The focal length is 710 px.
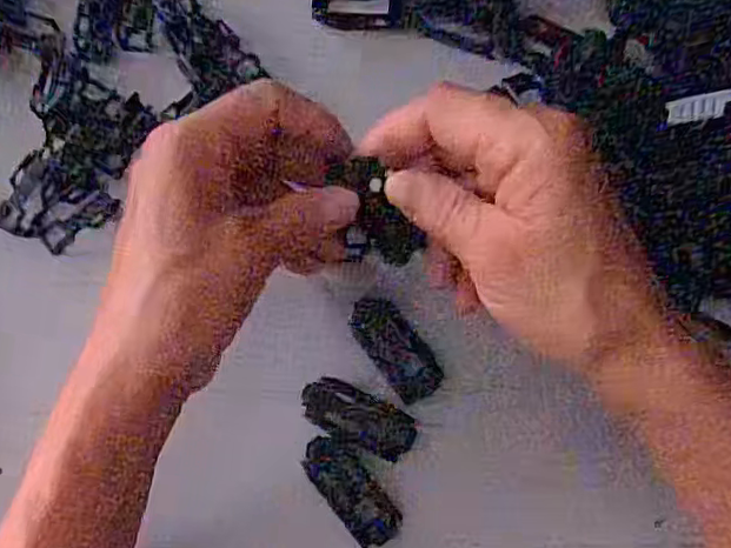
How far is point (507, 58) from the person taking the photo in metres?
0.37

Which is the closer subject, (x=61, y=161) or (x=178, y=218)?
(x=178, y=218)

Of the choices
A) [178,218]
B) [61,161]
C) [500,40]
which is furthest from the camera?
[500,40]

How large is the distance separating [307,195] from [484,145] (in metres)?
0.07

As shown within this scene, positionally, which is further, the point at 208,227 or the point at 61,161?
the point at 61,161

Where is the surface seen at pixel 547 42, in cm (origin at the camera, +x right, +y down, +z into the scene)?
(8.9, -11.4, 36.7)

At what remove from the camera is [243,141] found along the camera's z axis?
0.839 ft

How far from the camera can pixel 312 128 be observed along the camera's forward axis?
0.907ft

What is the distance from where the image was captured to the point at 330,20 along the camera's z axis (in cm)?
37.3

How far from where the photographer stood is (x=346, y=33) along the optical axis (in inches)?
14.67

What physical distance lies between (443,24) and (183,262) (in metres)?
0.21

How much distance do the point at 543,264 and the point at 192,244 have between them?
115 millimetres

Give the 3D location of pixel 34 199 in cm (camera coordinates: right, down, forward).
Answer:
(-15.8, -3.6, 32.8)

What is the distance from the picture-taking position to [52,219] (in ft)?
1.09

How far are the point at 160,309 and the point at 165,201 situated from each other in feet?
0.12

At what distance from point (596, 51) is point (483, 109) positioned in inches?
5.57

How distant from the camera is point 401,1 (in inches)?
14.79

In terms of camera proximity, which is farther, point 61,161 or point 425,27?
point 425,27

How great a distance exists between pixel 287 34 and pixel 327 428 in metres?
0.20

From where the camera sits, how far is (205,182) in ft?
0.79

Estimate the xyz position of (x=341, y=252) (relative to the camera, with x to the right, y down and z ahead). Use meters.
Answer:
(-0.011, -0.010, 0.315)

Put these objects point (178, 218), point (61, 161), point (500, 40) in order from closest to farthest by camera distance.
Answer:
point (178, 218), point (61, 161), point (500, 40)

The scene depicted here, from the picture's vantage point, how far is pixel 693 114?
0.34 m
